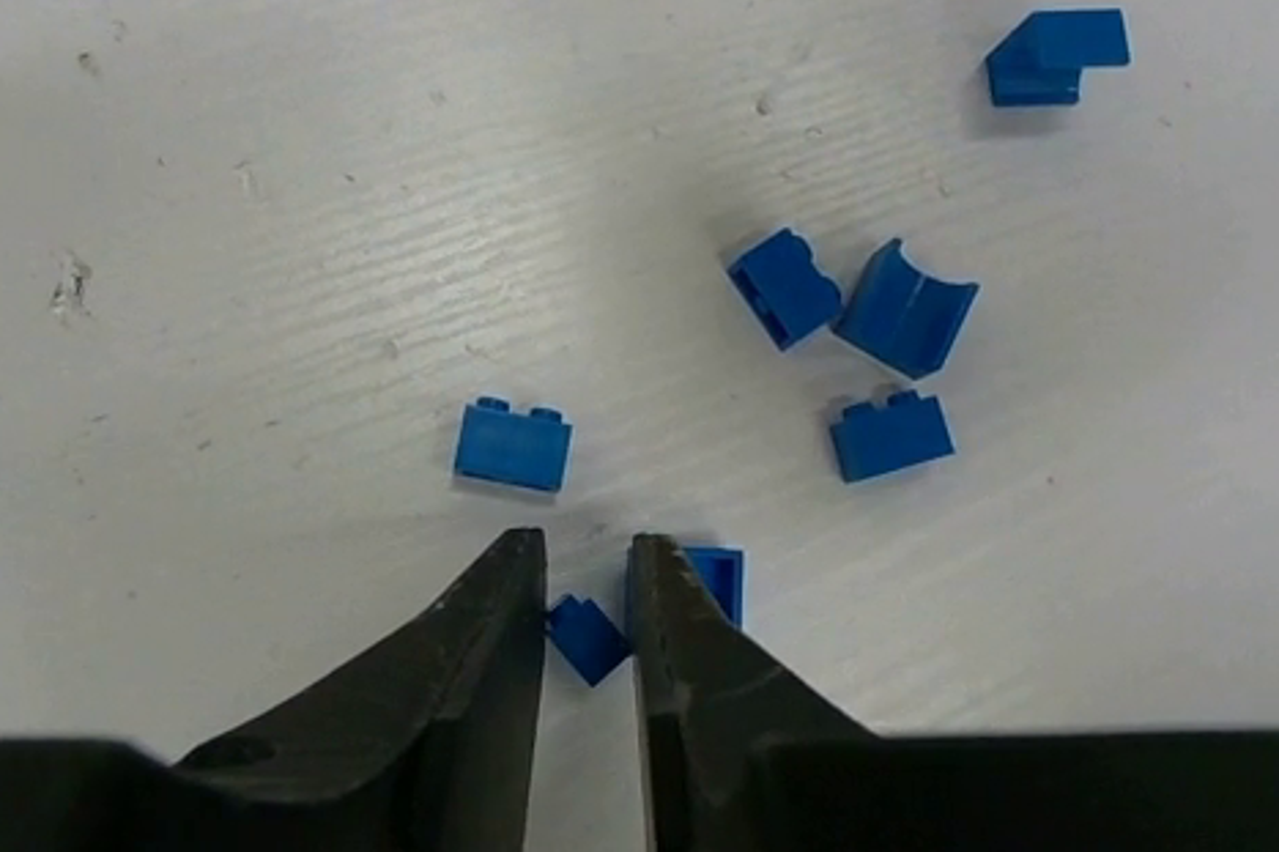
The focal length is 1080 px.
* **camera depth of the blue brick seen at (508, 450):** 15.6 cm
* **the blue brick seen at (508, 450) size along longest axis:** 1.6 cm
